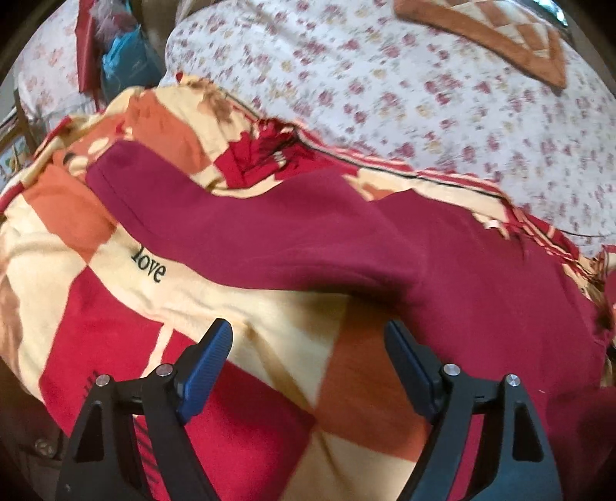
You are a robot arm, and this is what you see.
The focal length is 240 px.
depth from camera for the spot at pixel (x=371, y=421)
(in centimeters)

11.6

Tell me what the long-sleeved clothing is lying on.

It is lying on a patterned blanket with red, orange and cream patches.

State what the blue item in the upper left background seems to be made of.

It seems to be made of thin plastic, like a bag.

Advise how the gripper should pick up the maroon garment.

Pinch a loose fold and lift gently.

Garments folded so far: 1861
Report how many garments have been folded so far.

So far, 1861 garments have been folded.

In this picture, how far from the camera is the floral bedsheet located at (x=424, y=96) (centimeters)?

29.2

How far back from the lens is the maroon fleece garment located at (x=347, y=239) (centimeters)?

17.3

